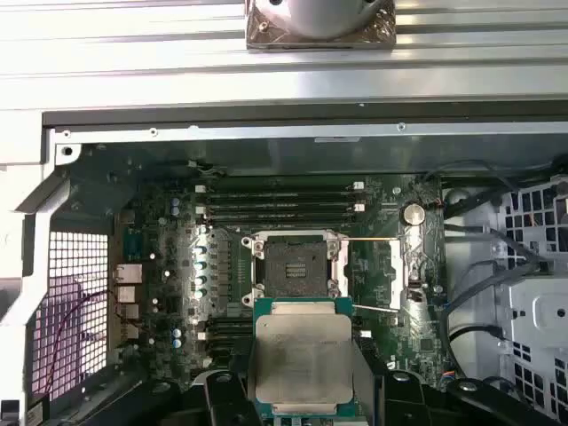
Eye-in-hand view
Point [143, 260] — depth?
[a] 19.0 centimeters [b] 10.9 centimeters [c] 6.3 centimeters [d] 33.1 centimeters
d
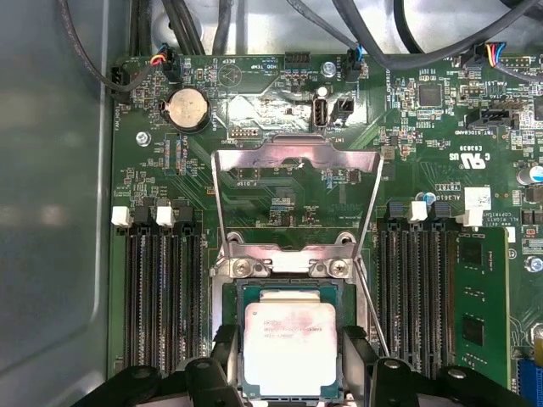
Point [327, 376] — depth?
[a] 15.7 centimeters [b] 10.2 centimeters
a
